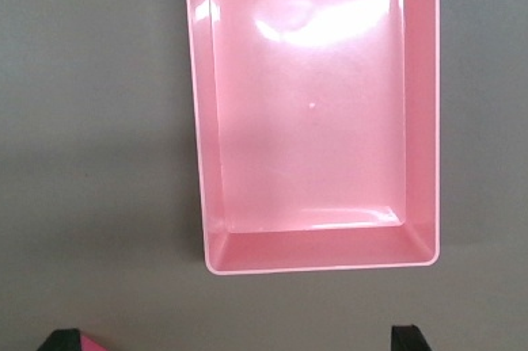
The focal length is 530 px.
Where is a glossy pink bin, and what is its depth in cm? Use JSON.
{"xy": [315, 39], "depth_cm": 60.4}
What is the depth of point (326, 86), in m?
0.613
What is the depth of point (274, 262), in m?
0.564
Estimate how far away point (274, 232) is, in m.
0.644
